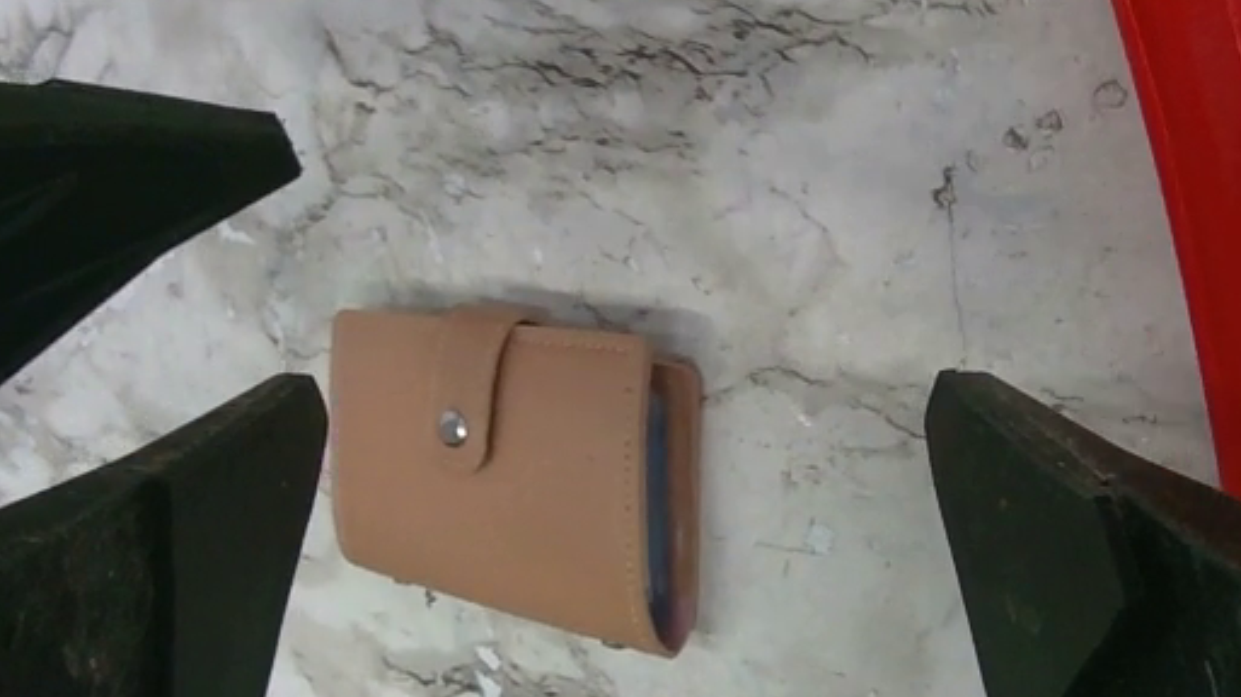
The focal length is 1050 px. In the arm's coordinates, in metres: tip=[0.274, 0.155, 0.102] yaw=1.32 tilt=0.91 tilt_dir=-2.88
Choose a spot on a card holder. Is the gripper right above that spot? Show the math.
Card holder: pixel (509, 475)
Spot straight below the gripper: (863, 302)
Offset right in the image: about -0.082 m
Offset up in the image: about -0.046 m
Image right, in the arm's axes = (cos(yaw), sin(yaw)) = (cos(1.32), sin(1.32)) = (0.248, 0.969)
Image up, in the arm's axes = (-sin(yaw), cos(yaw)) = (-0.969, 0.248)
Move = offset right * image right + offset up * image up = -0.082 * (0.248, 0.969) + (-0.046) * (-0.969, 0.248) = (0.024, -0.091) m
Target = tip + move = (0.274, 0.155) + (0.024, -0.091) = (0.298, 0.064) m
Length of the move = sqrt(0.024^2 + (-0.091)^2) = 0.094 m
Lined up (within 0.02 m)? 0.094 >= 0.02, so no
